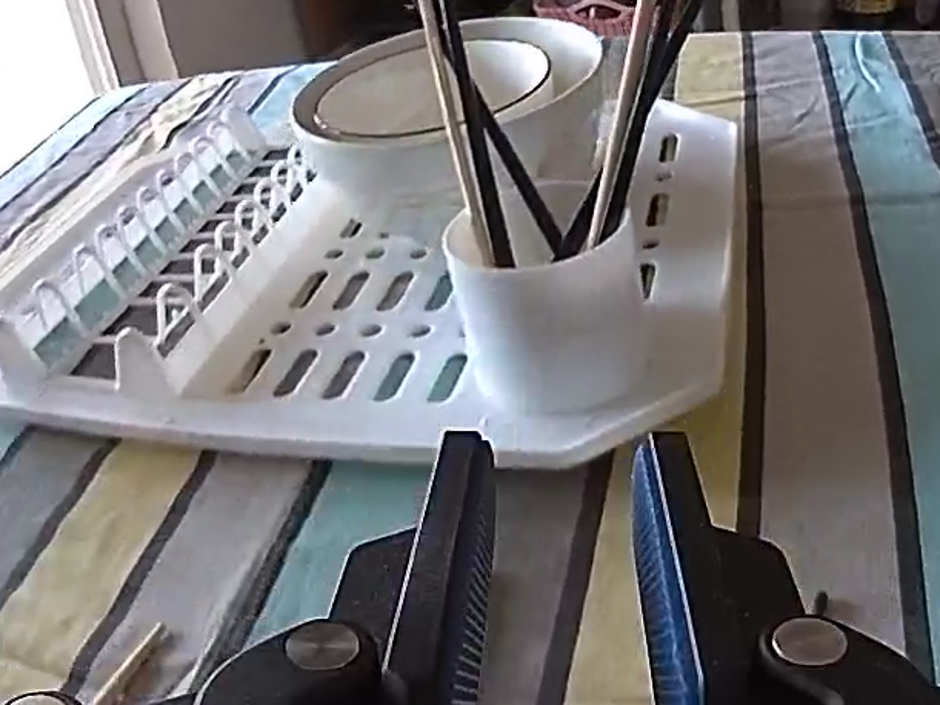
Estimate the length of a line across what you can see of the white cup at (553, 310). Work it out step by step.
Real size ~ 6.4 cm
Edge pixels: (462, 320), (644, 301)
Apparent size = sqrt((644 - 462)**2 + (320 - 301)**2) = 183 px
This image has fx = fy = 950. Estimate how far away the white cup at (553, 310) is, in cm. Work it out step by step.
Depth = focal length * real size / apparent size = 950 * 6.4 / 183 = 33.2 cm
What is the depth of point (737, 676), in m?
0.08
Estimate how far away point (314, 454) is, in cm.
33.1
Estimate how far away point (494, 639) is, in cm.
26.5
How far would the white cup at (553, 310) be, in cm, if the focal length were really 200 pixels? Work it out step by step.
Depth = focal length * real size / apparent size = 200 * 6.4 / 183 = 7.0 cm
